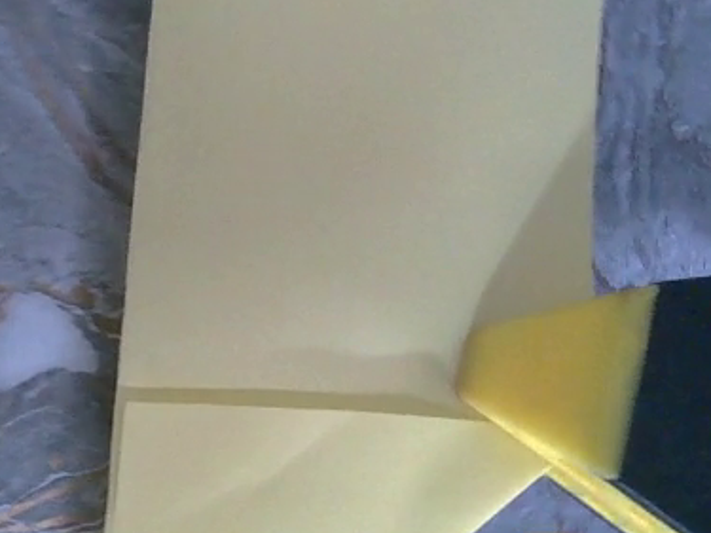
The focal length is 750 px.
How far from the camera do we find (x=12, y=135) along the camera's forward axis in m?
0.132

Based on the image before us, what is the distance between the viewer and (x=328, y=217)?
0.498 ft

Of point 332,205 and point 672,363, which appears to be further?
point 332,205

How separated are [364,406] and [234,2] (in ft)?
0.276

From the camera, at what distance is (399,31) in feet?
0.516

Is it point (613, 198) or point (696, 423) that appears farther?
point (613, 198)

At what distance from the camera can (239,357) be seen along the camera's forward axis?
14.6 cm

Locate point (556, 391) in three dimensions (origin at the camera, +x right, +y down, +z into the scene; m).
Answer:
(0.036, 0.023, 0.138)

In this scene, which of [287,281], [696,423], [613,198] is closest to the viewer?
[696,423]

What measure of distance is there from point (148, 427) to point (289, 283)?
0.129 ft

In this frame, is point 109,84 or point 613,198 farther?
point 613,198

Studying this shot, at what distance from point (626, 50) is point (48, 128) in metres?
0.206

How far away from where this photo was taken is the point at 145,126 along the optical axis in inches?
5.44

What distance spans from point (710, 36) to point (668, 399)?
23.0 cm

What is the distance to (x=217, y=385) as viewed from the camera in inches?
5.69

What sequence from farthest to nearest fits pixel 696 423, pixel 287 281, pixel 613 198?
1. pixel 613 198
2. pixel 287 281
3. pixel 696 423

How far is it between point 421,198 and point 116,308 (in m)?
0.067

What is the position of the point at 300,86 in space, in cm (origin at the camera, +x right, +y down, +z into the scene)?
(-1.1, -3.6, 14.9)

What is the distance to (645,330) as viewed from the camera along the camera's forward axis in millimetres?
133

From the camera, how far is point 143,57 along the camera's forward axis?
0.488ft

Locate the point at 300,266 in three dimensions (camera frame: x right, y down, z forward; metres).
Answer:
(-0.011, 0.000, 0.150)

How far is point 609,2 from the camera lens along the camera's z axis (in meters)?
0.261

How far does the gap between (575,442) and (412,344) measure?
40 mm
